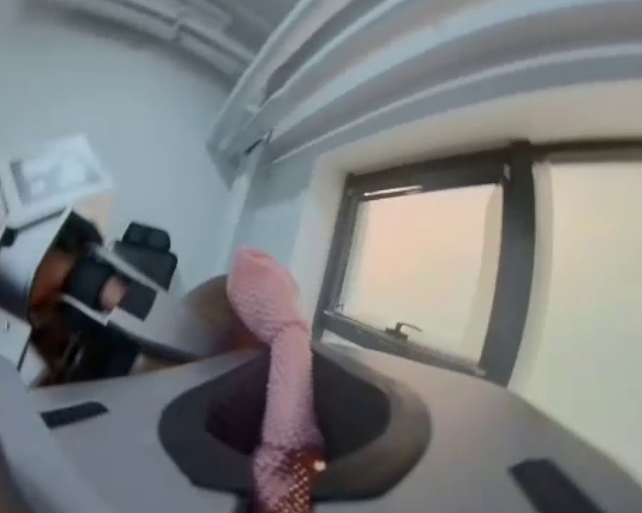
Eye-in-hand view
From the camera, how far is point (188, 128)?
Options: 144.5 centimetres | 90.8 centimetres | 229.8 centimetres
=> 144.5 centimetres
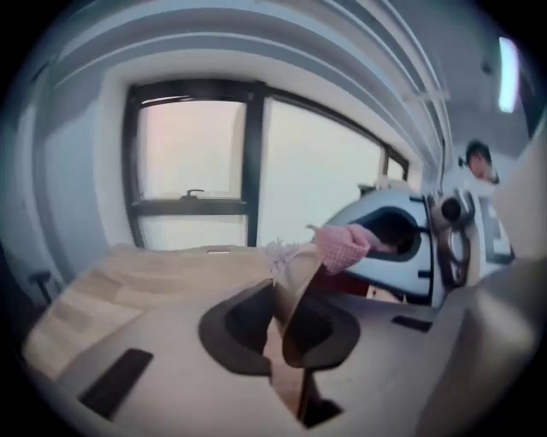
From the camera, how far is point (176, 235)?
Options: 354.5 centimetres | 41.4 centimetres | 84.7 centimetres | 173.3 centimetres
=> 84.7 centimetres
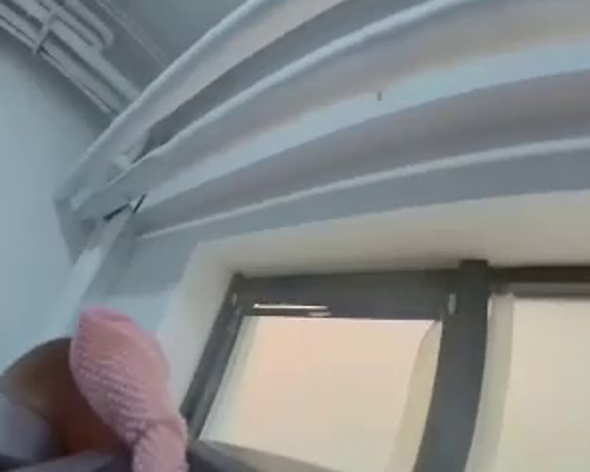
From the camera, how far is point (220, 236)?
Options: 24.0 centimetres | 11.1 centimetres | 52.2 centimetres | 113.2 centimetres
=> 113.2 centimetres
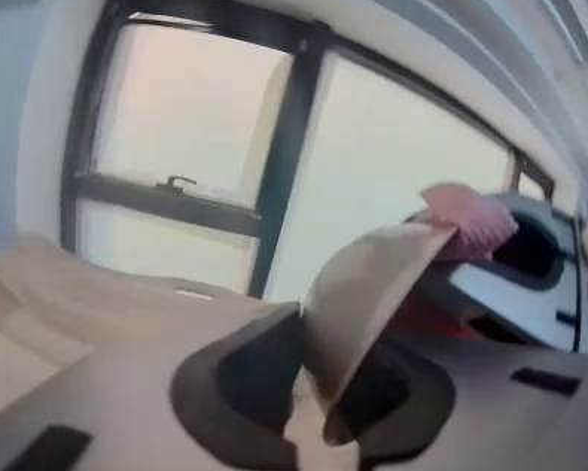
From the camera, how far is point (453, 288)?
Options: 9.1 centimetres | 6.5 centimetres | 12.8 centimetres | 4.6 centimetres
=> 9.1 centimetres
